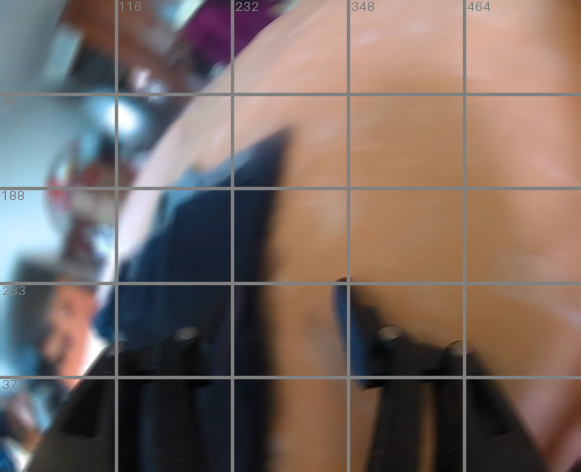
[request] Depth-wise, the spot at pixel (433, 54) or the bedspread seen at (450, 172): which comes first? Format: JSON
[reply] {"result": "bedspread seen at (450, 172)"}
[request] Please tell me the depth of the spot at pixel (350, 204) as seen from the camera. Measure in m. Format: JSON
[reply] {"result_m": 0.140}
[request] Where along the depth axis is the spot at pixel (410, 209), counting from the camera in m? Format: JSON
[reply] {"result_m": 0.110}
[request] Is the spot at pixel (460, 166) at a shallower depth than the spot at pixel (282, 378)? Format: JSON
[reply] {"result": true}
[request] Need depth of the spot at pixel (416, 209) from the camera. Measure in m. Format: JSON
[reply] {"result_m": 0.107}
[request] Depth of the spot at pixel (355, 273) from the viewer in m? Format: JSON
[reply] {"result_m": 0.122}
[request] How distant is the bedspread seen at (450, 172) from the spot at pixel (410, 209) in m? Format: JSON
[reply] {"result_m": 0.028}
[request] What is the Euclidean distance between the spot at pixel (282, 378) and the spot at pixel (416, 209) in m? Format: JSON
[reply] {"result_m": 0.113}
